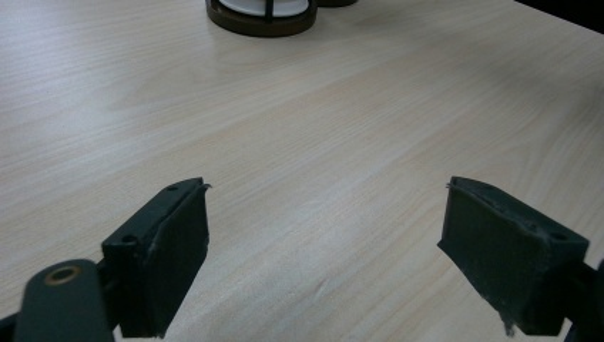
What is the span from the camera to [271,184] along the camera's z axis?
0.166m

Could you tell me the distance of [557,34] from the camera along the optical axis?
1.157 ft

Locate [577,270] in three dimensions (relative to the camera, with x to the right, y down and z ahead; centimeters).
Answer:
(5.6, 2.0, 6.2)

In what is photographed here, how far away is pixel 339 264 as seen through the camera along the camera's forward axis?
0.141 metres

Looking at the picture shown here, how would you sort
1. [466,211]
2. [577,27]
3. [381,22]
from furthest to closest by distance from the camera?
[577,27], [381,22], [466,211]

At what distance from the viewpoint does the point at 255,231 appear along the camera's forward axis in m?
0.147

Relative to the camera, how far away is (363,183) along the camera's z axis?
175mm

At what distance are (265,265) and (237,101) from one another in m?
0.119

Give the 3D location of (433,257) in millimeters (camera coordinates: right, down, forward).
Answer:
(63, 41, 148)

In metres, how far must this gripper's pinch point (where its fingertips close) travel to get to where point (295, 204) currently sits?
0.049

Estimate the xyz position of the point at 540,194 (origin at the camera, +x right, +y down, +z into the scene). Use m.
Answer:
(0.144, 0.014, 0.185)

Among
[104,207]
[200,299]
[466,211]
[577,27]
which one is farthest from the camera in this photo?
[577,27]

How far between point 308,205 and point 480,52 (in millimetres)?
263

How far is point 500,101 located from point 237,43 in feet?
0.731

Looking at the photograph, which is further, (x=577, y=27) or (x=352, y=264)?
(x=577, y=27)

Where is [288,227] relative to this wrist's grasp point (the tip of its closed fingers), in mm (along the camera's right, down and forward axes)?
(-16, 20, 37)

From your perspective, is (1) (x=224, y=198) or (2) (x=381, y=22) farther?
(2) (x=381, y=22)

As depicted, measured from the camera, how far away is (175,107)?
0.653 ft

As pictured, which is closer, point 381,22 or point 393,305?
point 393,305

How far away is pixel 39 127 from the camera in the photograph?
0.174 metres

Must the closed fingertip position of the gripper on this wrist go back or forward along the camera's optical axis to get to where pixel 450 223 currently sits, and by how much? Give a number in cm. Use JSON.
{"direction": "back", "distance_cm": 2.2}

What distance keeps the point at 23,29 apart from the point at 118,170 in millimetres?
182

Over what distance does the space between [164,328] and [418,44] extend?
1.031 feet

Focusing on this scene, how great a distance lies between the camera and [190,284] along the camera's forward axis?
8.5 centimetres

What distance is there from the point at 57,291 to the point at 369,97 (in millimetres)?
215

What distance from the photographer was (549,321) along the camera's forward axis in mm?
66

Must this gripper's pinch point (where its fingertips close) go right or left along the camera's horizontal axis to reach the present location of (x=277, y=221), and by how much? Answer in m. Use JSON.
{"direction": "left", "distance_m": 0.022}
